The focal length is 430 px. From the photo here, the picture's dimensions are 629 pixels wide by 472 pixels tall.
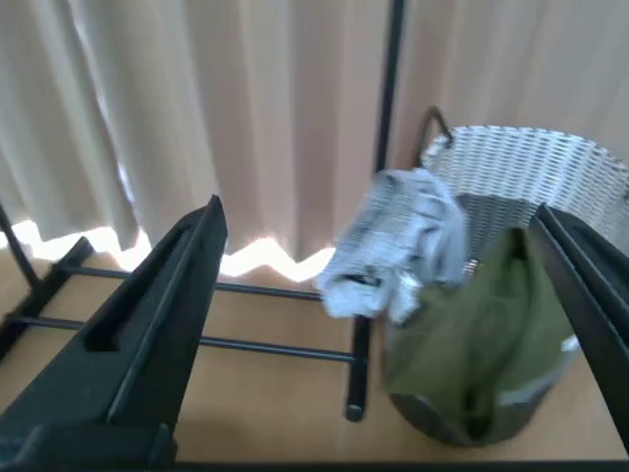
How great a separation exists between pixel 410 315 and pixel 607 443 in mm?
604

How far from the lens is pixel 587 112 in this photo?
0.84m

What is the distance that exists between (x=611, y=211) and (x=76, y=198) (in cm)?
106.4

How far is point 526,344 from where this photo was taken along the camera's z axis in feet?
1.39

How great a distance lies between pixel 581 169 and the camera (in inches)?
29.62

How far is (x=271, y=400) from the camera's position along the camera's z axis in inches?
31.72

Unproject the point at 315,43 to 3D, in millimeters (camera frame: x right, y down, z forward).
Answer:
(3, -348, 777)

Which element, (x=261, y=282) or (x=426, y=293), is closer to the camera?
(x=426, y=293)

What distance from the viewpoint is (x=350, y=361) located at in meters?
0.84

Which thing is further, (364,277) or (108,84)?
(108,84)

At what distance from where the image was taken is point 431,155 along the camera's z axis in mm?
769

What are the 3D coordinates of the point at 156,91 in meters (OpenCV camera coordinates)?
(-0.295, -0.273, 0.831)

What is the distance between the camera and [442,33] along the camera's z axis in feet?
2.46

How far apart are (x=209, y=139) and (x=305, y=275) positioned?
0.38m

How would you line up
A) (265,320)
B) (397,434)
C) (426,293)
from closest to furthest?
(426,293) < (397,434) < (265,320)

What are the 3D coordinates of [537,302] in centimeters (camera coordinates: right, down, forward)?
(23.1, 6.9, 42.2)

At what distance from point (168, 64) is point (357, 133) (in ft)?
1.24

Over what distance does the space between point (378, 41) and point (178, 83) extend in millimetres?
382

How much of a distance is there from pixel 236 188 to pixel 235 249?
0.20 metres

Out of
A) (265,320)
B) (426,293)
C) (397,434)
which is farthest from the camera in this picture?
(265,320)

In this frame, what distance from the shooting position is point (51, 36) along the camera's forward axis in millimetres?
775

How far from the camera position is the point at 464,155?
80.6cm
